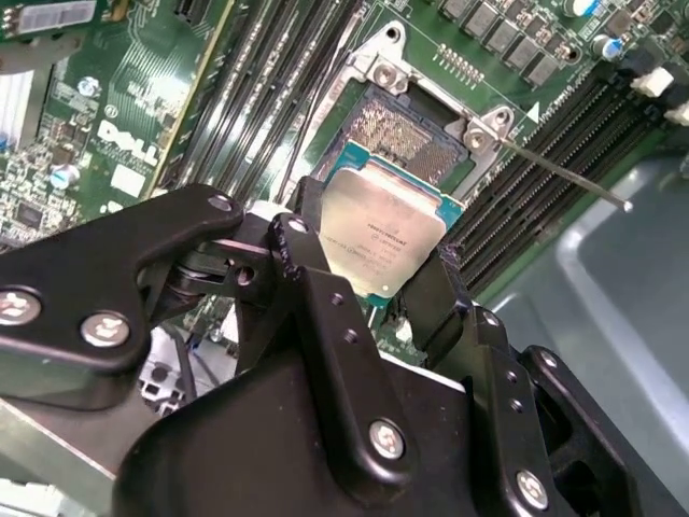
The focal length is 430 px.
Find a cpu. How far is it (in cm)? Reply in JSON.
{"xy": [376, 227], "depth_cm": 14.4}
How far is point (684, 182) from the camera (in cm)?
16.7
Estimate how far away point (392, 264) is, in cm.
15.1
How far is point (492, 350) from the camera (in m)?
0.10
